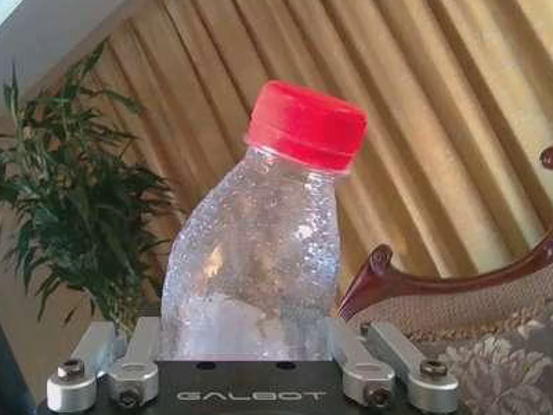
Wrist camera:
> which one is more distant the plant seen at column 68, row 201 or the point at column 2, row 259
The point at column 2, row 259
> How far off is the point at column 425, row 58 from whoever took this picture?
~2.14 meters
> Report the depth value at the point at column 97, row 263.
~2.04 meters
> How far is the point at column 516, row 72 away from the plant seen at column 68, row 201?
~1.73 meters
